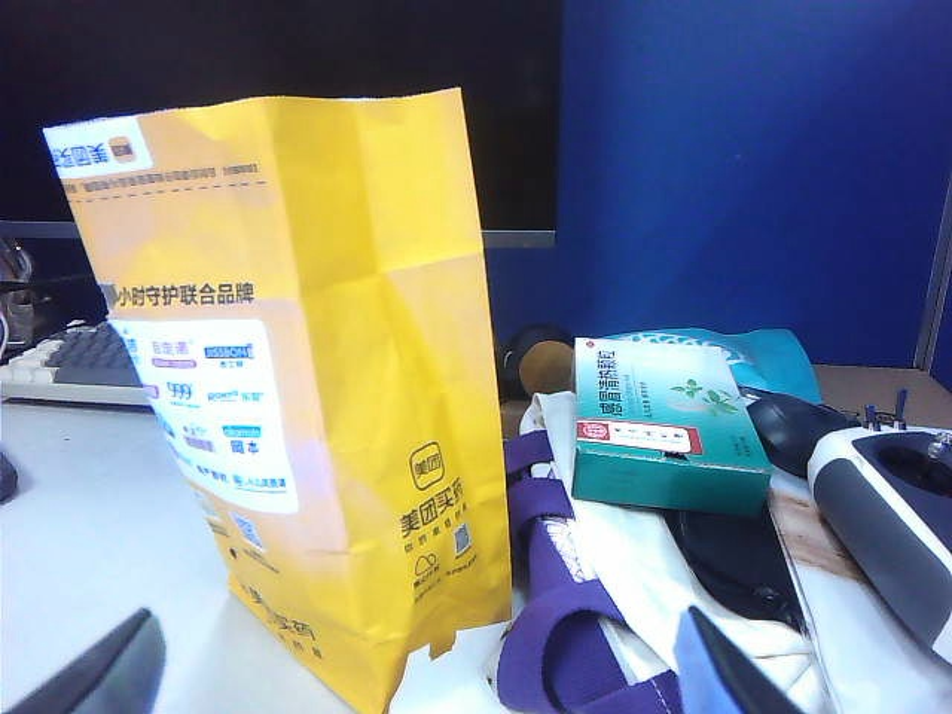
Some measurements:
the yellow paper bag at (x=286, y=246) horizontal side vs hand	left
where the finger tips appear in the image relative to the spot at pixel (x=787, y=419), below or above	below
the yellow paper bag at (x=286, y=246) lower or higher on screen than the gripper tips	higher
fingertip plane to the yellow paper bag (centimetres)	17.1
